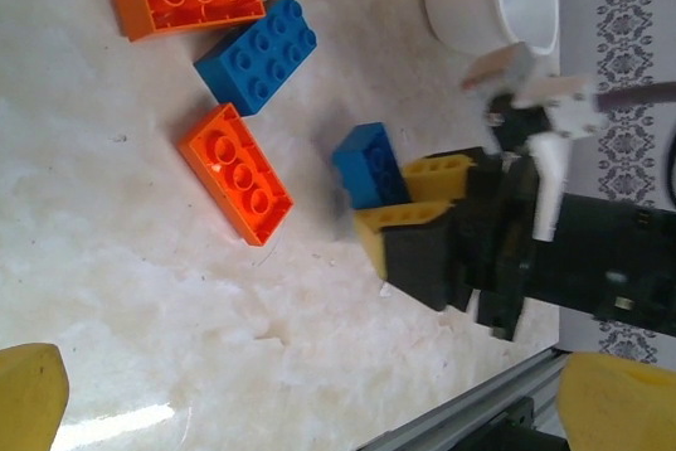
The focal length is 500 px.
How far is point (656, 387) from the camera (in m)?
0.075
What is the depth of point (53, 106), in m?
0.181
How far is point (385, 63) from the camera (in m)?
0.355
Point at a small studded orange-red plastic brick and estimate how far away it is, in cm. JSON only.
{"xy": [218, 149], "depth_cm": 23.0}
